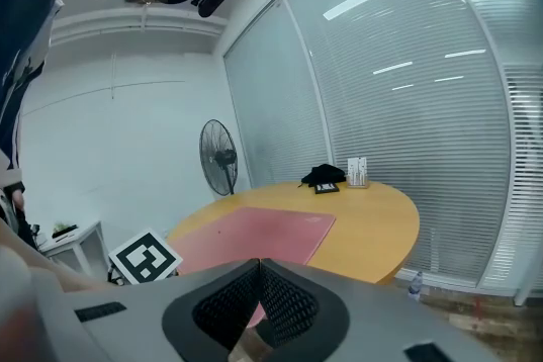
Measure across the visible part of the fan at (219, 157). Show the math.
Real size ≈ 37.8 cm
Edges: (200, 157), (237, 157)
Size in pixels = 237 − 200 = 37 px
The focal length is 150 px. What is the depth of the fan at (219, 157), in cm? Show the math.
Distance = focal length × real size / size in pixels = 150 × 37.8 / 37 = 153.2 cm
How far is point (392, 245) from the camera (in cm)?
25.5
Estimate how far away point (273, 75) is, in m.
1.132
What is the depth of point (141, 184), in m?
1.209
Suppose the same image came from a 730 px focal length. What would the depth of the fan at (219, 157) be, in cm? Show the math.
Distance = focal length × real size / size in pixels = 730 × 37.8 / 37 = 745.8 cm
